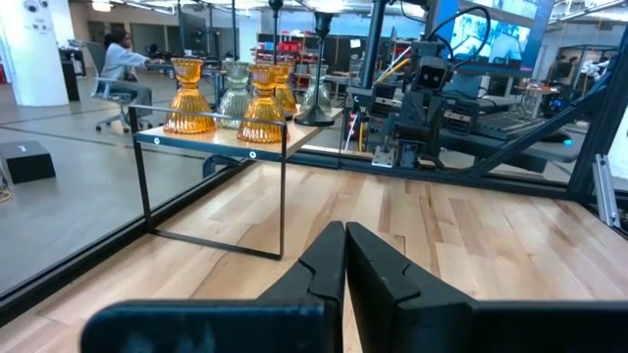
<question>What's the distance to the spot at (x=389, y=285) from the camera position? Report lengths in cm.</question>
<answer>6.4</answer>
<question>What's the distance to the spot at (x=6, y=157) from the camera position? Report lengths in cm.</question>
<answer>229.4</answer>
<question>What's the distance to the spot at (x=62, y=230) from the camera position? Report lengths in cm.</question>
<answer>173.7</answer>
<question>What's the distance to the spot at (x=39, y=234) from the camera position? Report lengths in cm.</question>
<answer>169.8</answer>
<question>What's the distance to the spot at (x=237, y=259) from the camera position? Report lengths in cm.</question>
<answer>35.7</answer>
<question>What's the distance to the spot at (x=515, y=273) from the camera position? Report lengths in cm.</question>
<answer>36.3</answer>
